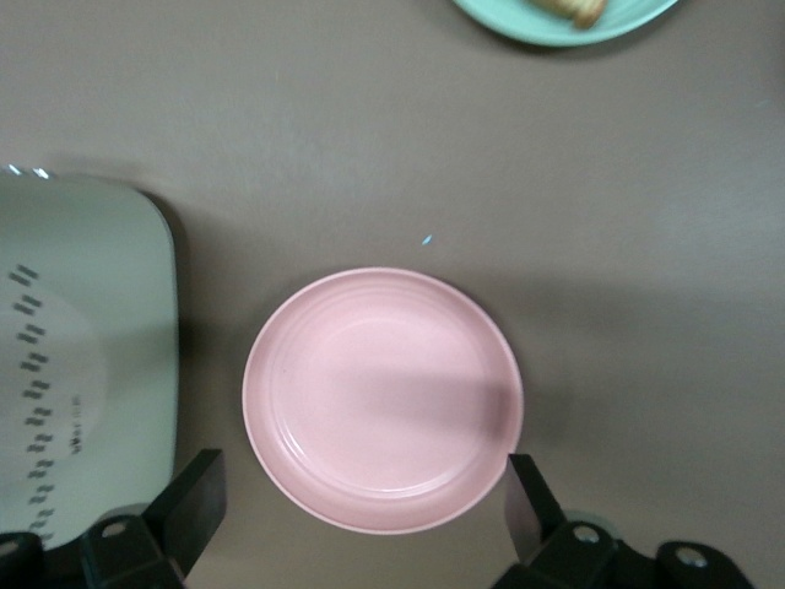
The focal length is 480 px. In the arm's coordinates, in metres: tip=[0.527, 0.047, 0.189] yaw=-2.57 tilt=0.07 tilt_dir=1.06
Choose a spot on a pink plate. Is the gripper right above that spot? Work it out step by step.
Pink plate: pixel (383, 398)
Where the gripper would land: (398, 353)
Offset right in the image ≈ -0.013 m
Offset up in the image ≈ -0.035 m
Image right, in the arm's axes = (cos(yaw), sin(yaw)) = (cos(-2.57), sin(-2.57)) = (-0.841, -0.541)
Image up, in the arm's axes = (-sin(yaw), cos(yaw)) = (0.541, -0.841)
Move = offset right × image right + offset up × image up = -0.013 × (-0.841, -0.541) + (-0.035) × (0.541, -0.841) = (-0.008, 0.036) m
New position = tip + move = (0.527, 0.047) + (-0.008, 0.036) = (0.519, 0.083) m
Length of the move = √((-0.008)² + 0.036²) = 0.037 m
Lined up (within 0.02 m)? 0.037 ≥ 0.02, so no
